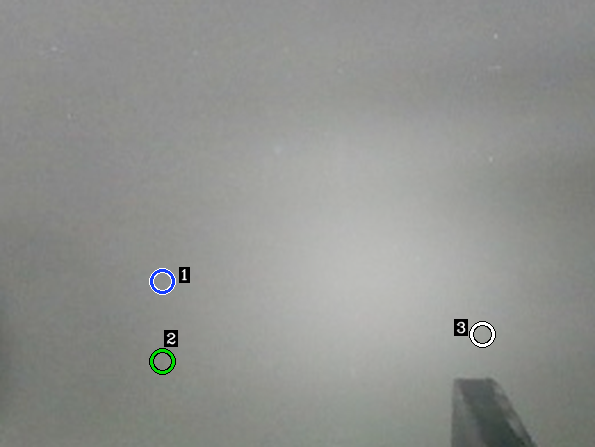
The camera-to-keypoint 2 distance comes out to 672 millimeters.
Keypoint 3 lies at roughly 676 millimeters from the camera.
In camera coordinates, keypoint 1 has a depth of 645 millimeters.
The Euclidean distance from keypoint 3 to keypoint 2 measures 237 millimeters.
